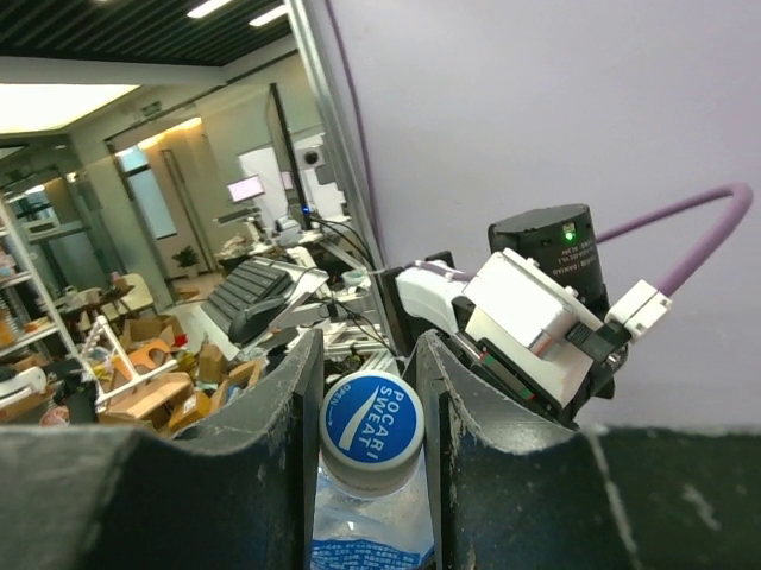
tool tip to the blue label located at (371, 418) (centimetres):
3.2
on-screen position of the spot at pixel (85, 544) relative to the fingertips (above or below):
below
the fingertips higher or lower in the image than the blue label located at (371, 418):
higher
